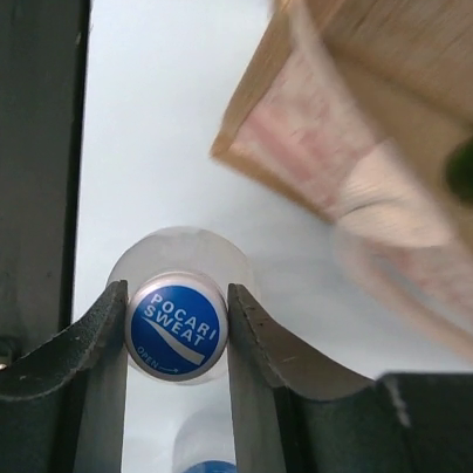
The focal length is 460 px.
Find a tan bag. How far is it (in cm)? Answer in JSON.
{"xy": [296, 132], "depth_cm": 22.0}
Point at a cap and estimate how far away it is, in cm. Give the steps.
Position in the image: (176, 316)
Edge pixels: (176, 272), (176, 381)
Apparent size = 381 − 272 = 109 px
Real size ≈ 3.0 cm
Distance = focal length × real size / apparent size = 460 × 3.0 / 109 = 12.7 cm
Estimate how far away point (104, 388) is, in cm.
9.3
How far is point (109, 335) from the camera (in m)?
0.101
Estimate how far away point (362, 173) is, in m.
0.147
